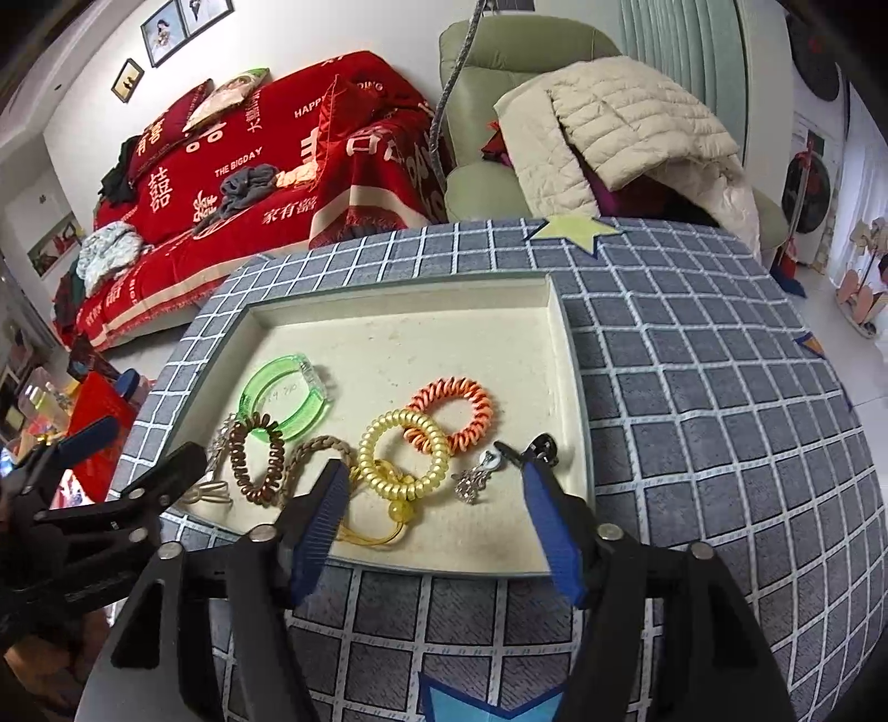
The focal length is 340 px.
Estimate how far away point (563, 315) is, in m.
0.214
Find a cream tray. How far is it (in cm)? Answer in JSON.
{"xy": [374, 344], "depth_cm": 27.5}
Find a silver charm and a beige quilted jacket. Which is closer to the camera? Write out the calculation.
Silver charm: at (470, 482), depth ~ 18.5 cm
Beige quilted jacket: at (630, 121), depth ~ 37.7 cm
Depths: 18.5 < 37.7
Closer to the camera: silver charm
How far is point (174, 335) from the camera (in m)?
1.370
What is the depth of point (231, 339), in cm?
28.6
